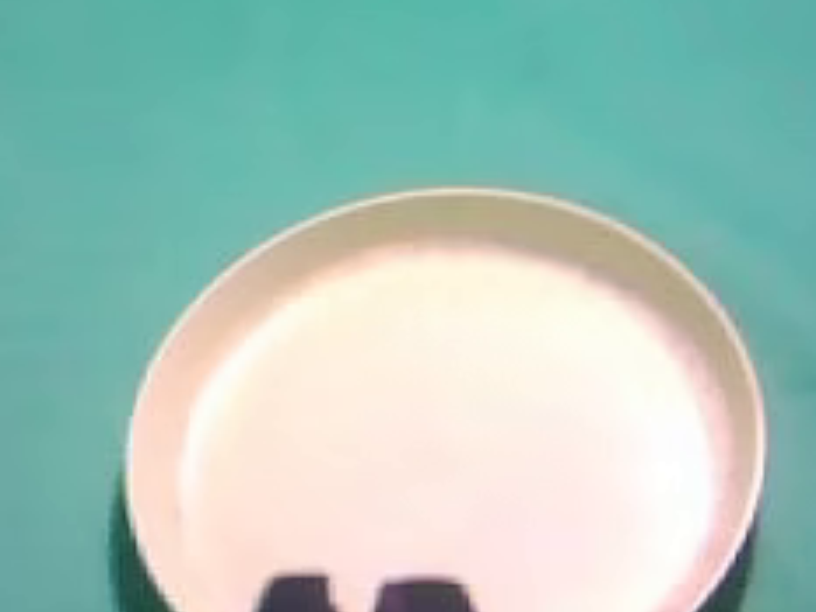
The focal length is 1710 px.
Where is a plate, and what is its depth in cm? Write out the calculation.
Pixel: (485, 389)
Endpoints: (126, 461), (766, 436)
Span in the image = sqrt((766 - 126)**2 + (461 - 436)**2) = 640 px
Real span ~ 18.3 cm
Depth = focal length * real span / span in the image = 1710 * 18.3 / 640 = 48.9 cm
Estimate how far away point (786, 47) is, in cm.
60.9
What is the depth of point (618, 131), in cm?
59.5
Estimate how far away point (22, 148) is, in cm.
63.3
